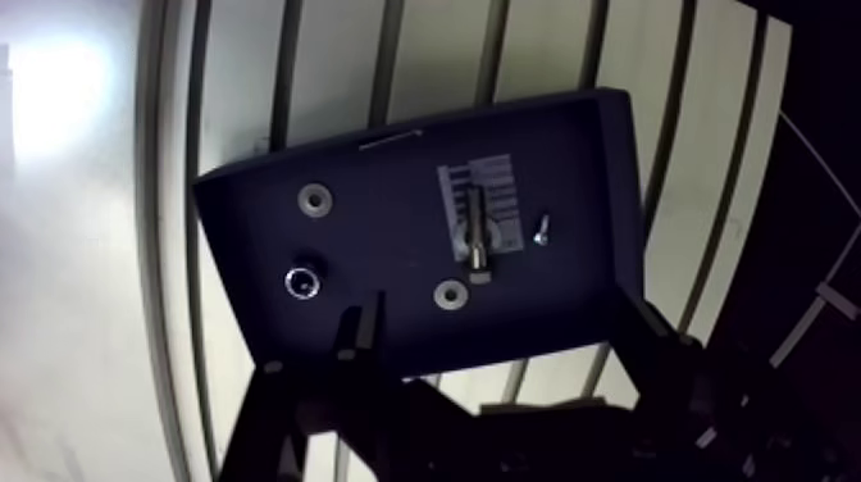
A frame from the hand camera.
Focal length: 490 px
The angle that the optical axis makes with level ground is 70 deg.
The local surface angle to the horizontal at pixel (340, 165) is 2 deg.
